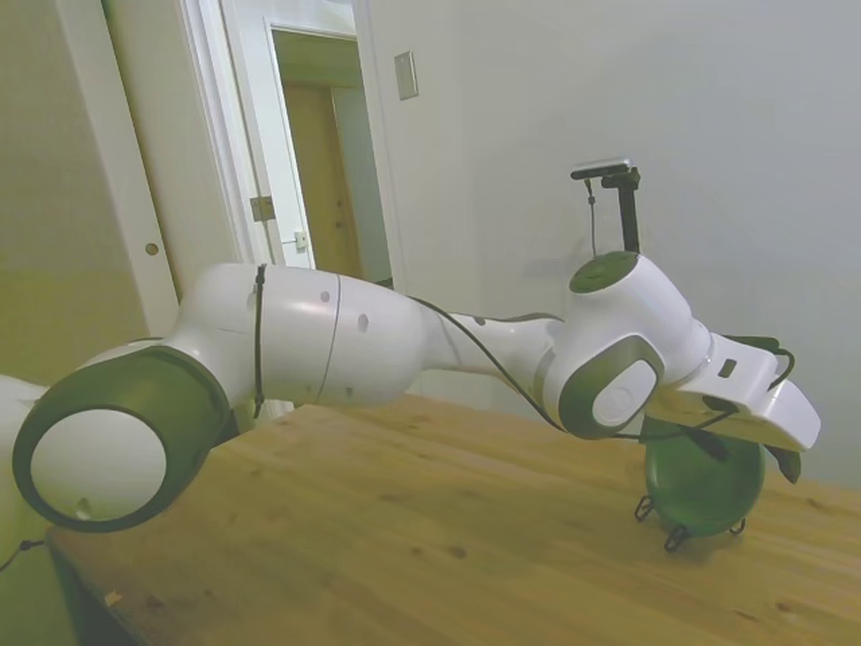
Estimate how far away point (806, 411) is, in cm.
48.5
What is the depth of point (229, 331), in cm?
37.3
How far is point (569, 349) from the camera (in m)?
0.48
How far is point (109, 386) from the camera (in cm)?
31.2
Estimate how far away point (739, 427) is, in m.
0.54
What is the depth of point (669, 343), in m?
0.49
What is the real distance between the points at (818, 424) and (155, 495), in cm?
55.6
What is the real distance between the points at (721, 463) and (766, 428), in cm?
17.1
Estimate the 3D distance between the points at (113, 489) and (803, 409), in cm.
55.7
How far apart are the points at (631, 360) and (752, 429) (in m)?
0.17
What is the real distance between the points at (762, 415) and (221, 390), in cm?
46.2
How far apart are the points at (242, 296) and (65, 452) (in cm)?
14.2
